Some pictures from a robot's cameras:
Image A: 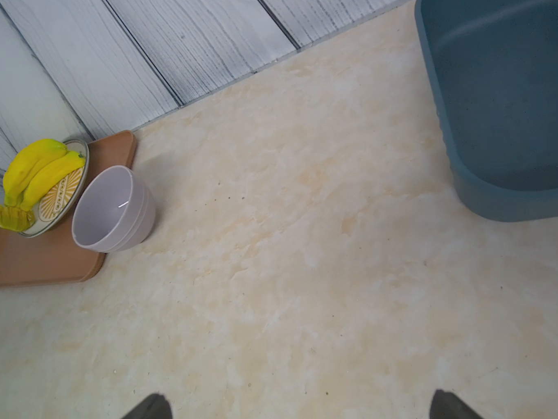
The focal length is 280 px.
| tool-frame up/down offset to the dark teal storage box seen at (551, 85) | Up 9.4 centimetres |
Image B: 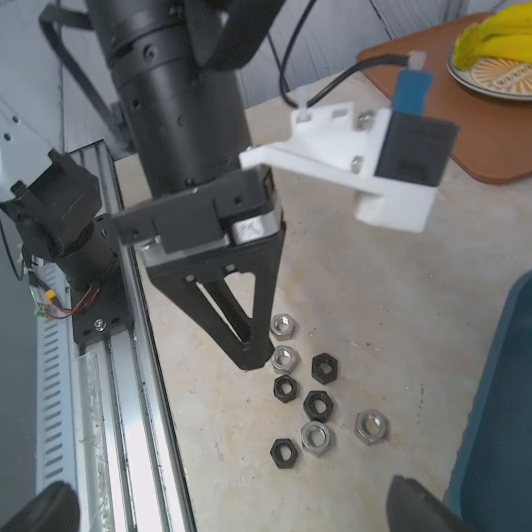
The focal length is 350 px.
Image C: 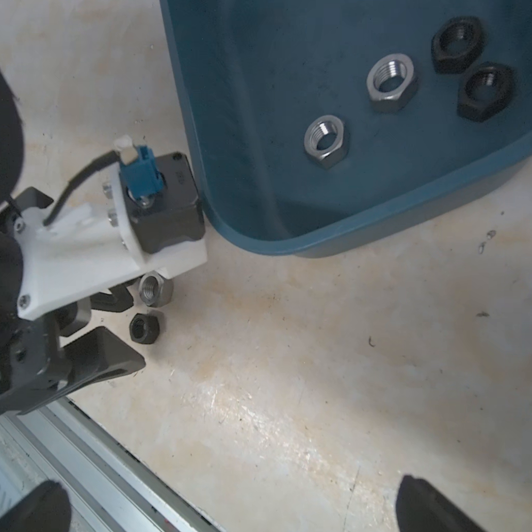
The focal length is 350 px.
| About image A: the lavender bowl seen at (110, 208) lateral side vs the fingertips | Left |
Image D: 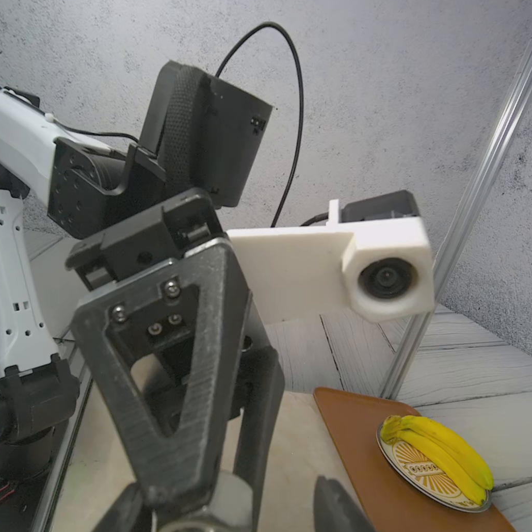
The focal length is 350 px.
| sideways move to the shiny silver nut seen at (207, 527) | Left 0.7 centimetres |
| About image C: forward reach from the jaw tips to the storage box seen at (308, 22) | 21.2 centimetres |
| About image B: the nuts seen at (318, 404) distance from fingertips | 23.8 centimetres |
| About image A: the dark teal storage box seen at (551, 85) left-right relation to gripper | Right |
